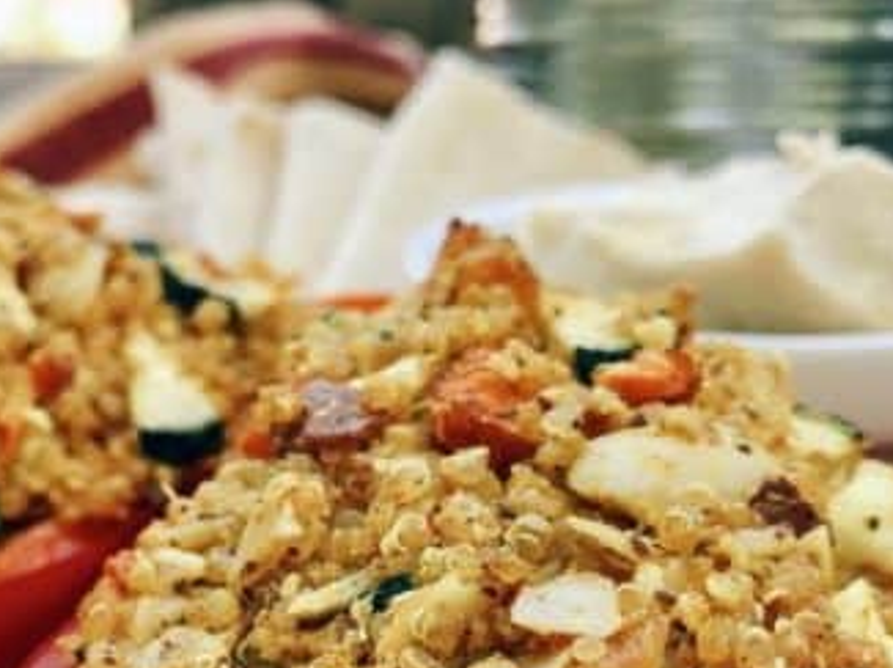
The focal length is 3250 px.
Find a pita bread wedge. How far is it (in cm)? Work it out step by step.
Position in the image: (460, 166)
Edge pixels: (314, 287), (553, 111)
Size in pixels = √((553 - 314)² + (287 - 111)²) = 297 px
Actual size ≈ 4.7 cm
Distance from the camera = focal length · actual size / size in pixels = 3250 · 4.7 / 297 = 51.4 cm
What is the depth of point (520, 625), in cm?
30.4
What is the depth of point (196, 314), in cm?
40.7
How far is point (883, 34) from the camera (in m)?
0.57
